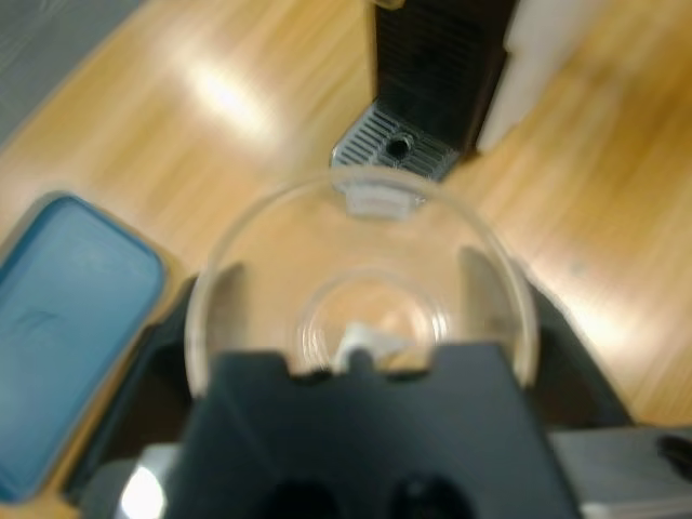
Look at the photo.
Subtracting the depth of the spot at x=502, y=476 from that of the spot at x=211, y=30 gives 29.3 centimeters.
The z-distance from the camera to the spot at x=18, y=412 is 26.5 centimeters.
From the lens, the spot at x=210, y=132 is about 30.2 centimeters away.
